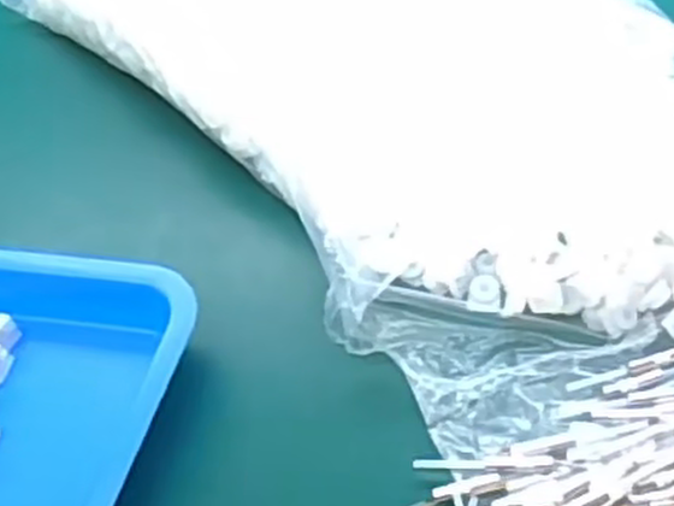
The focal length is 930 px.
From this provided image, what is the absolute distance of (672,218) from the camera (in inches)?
18.06

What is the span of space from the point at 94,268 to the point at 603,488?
26.6 cm

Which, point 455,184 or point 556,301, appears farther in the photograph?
point 455,184

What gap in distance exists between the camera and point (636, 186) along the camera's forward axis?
47.8cm

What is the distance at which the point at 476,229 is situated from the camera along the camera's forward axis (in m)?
0.482

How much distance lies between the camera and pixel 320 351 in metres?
0.453

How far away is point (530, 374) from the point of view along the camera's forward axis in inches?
16.84

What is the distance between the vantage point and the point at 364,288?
0.440 meters

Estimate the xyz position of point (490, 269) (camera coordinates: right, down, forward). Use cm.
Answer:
(7.8, 0.8, 46.4)

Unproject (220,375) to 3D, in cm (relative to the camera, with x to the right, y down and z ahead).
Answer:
(-5.2, 5.6, 44.5)

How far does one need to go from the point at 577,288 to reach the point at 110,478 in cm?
22.3

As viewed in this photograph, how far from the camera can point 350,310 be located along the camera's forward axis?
0.435 meters

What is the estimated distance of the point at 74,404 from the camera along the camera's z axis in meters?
0.453

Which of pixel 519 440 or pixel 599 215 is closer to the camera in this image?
pixel 519 440

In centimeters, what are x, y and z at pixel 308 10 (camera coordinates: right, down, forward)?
(-1.6, -14.6, 56.2)

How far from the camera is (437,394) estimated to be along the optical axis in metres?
0.423

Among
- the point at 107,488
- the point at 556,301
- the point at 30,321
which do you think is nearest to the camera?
the point at 107,488

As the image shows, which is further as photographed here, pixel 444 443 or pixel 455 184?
pixel 455 184

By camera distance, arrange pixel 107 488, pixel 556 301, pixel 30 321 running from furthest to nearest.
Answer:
pixel 30 321 > pixel 556 301 > pixel 107 488

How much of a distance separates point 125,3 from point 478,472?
0.359 metres

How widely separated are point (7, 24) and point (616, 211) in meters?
0.478

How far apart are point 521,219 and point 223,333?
16.1cm

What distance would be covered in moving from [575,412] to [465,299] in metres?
0.084
